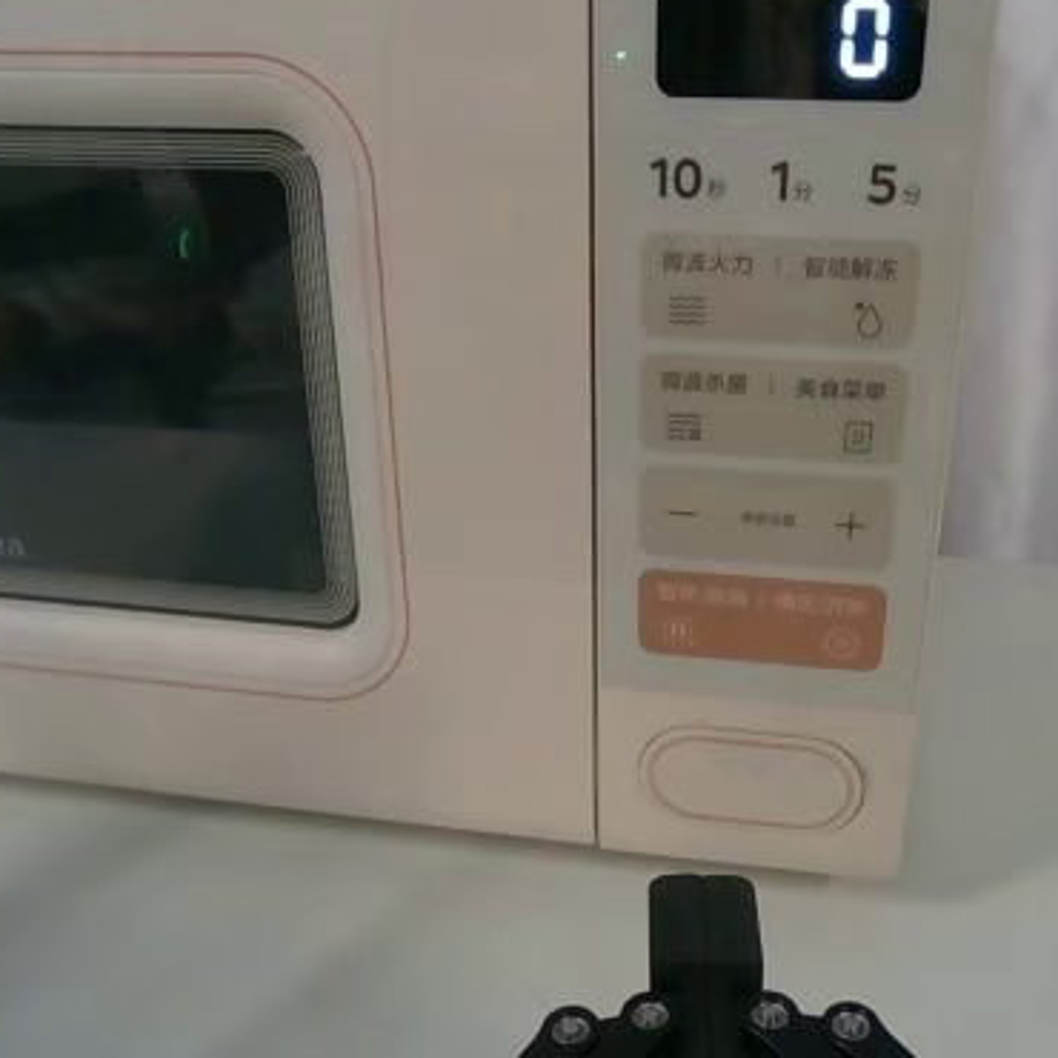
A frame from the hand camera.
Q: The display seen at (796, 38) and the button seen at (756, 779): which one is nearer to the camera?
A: The display
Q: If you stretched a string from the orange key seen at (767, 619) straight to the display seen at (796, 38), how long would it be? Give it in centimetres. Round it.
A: ~13cm
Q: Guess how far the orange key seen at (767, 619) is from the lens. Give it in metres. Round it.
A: ~0.27m
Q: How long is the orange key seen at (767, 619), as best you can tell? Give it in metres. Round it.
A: ~0.06m
